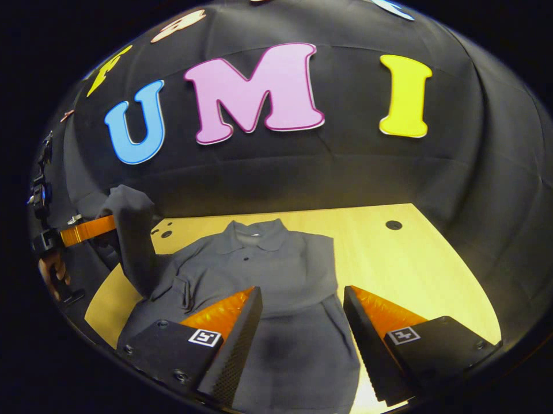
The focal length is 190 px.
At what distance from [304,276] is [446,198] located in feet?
2.02

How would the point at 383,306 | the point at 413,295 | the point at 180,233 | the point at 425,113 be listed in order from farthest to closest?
the point at 180,233 → the point at 425,113 → the point at 413,295 → the point at 383,306

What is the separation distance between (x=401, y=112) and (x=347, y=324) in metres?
0.57

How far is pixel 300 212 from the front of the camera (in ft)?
2.13

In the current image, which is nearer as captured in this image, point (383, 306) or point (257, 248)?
point (383, 306)

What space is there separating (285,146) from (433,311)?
561 millimetres

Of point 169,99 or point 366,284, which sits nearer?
point 366,284

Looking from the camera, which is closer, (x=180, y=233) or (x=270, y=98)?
(x=270, y=98)

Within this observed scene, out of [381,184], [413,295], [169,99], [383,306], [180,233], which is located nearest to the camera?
[383,306]

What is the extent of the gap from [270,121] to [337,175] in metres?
0.27

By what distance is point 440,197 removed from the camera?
485mm

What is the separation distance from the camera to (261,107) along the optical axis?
40.7cm

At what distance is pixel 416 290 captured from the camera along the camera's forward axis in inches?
9.91

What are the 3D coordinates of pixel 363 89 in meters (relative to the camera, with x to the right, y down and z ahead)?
(0.207, -0.342, 0.338)

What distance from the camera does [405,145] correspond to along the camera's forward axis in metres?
0.42

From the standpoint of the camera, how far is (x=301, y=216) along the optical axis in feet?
2.04

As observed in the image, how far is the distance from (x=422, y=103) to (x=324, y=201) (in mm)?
495

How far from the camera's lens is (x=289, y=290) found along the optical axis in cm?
34.4

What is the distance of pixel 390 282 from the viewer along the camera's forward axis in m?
0.30

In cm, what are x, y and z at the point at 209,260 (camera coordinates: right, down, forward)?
(-19.7, 17.3, 48.9)

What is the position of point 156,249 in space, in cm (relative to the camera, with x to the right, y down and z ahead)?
(-46.8, 17.9, 58.4)

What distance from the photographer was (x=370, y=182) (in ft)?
1.74

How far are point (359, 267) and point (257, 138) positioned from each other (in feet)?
1.47
